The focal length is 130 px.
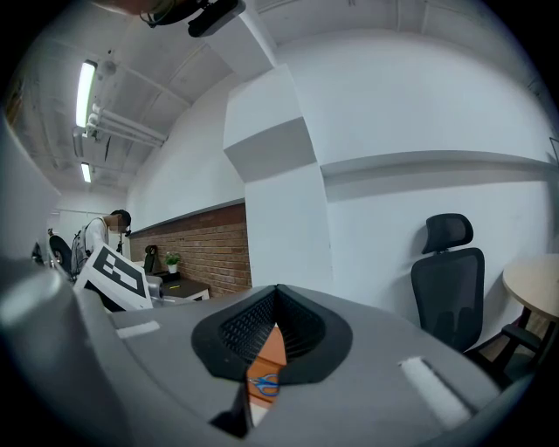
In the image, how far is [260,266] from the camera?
2.143ft

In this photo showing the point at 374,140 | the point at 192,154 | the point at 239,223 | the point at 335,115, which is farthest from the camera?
the point at 192,154

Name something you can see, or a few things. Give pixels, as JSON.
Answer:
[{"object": "scissors", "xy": [261, 382]}, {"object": "orange container", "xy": [272, 347]}]

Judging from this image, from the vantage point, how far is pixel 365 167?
588mm

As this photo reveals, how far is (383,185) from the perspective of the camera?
0.58 metres

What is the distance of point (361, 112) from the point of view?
0.49m

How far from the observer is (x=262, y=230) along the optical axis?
655 mm

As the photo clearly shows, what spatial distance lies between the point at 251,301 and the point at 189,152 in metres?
1.60

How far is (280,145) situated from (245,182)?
0.944 ft

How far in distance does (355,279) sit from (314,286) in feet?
0.90

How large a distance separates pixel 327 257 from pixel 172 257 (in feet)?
5.12

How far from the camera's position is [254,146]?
1.803 feet

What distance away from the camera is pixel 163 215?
50.80 inches

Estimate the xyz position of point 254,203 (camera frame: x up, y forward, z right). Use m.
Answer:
(0.090, 0.681, -0.130)

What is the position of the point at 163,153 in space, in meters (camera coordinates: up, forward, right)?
(1.054, 1.518, -1.793)

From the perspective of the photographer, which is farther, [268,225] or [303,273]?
[268,225]

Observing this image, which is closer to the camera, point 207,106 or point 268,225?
point 268,225

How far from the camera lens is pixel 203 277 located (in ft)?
3.68
